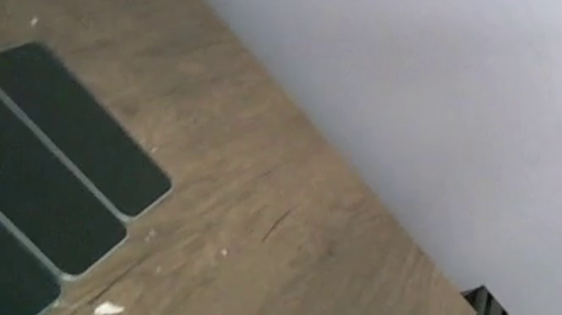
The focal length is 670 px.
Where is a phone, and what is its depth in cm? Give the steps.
Location: (29, 75)
Edges: (4, 51), (153, 202)
Size in pixels = √((153 - 4)² + (202 - 51)²) = 212 px
Actual size ≈ 14.4 cm
Depth = focal length × actual size / size in pixels = 670 × 14.4 / 212 = 45.5 cm
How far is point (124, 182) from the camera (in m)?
0.47
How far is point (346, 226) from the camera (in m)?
0.69
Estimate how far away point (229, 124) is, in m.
0.63
